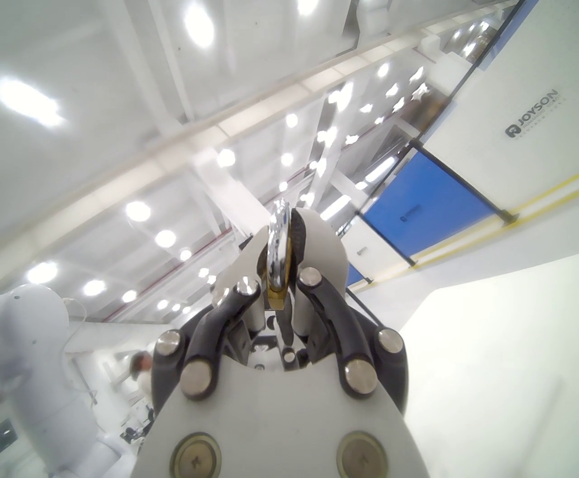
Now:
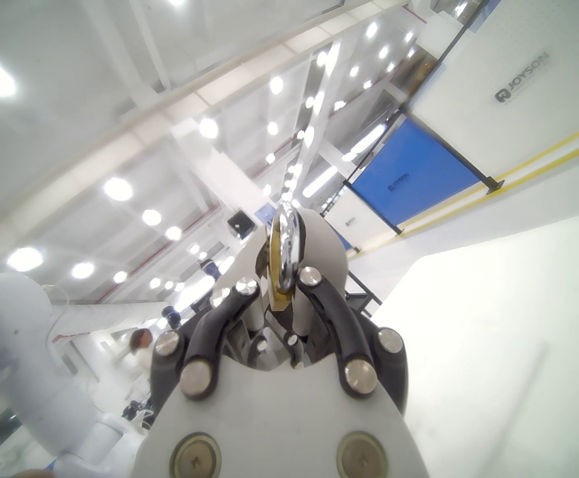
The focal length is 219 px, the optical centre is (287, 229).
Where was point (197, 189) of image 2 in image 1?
[212, 214]
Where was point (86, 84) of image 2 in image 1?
[117, 114]
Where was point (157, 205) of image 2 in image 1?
[172, 227]
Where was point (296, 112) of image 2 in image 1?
[309, 144]
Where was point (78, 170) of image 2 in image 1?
[102, 191]
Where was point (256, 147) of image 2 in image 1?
[270, 176]
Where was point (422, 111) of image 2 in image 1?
[433, 145]
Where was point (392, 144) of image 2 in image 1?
[403, 175]
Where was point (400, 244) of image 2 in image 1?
[413, 276]
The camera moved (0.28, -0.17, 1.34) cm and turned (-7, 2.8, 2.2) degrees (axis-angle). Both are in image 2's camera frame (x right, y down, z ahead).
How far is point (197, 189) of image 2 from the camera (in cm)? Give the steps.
In image 1: (212, 214)
Lens distortion: small
Corrected for the turn = (212, 214) rotated by (7, -2.8, -2.2) degrees = (197, 189)
Disparity in x = 197 - 197 = 0 px, too small to triangulate
Depth ~ 563.8 cm
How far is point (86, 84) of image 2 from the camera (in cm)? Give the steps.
In image 1: (117, 114)
Lens distortion: too large to triangulate
Depth ~ 292.0 cm
